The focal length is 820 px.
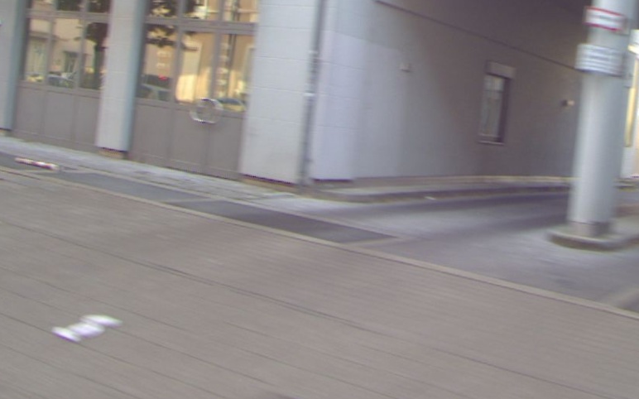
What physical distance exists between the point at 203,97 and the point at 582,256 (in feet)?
22.7

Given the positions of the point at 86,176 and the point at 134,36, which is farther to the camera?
the point at 134,36

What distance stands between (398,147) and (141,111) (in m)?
4.45

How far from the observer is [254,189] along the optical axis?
1224 centimetres

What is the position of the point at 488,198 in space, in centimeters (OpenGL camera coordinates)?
(317, 2, -1501)

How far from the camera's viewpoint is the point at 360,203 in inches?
476

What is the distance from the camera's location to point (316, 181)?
12121 mm

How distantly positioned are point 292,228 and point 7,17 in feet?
32.8

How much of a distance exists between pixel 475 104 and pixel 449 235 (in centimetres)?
676

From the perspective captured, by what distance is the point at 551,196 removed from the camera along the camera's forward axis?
1703cm

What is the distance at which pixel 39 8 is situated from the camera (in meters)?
16.6

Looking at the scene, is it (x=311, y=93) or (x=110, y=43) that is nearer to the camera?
(x=311, y=93)

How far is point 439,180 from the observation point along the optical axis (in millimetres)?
15179

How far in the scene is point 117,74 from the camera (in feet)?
47.5

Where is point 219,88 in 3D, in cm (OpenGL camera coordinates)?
(-157, 173, -1326)

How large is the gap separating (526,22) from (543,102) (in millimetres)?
2263

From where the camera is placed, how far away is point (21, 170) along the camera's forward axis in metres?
11.5

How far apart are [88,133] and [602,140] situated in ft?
30.8

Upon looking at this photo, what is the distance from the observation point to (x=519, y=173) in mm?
18178

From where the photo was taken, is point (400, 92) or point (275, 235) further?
point (400, 92)

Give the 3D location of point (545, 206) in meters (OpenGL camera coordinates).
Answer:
(4.10, -0.12, -14.55)

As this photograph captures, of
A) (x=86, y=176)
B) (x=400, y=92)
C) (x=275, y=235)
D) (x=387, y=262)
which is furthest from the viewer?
(x=400, y=92)

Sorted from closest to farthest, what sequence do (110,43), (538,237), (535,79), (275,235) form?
(275,235) < (538,237) < (110,43) < (535,79)
